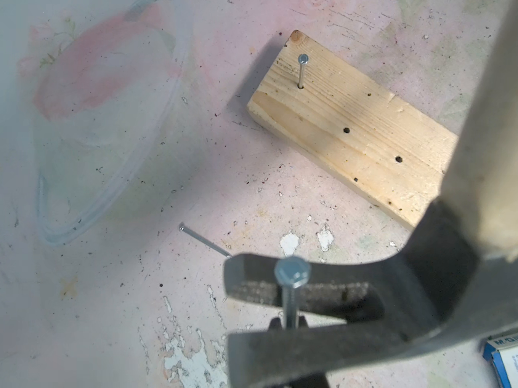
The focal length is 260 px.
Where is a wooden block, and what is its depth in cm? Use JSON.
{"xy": [376, 142], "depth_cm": 21.2}
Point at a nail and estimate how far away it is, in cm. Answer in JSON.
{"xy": [302, 57], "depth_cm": 17.4}
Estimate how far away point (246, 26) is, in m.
0.265
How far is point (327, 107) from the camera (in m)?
0.216
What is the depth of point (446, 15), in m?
0.255
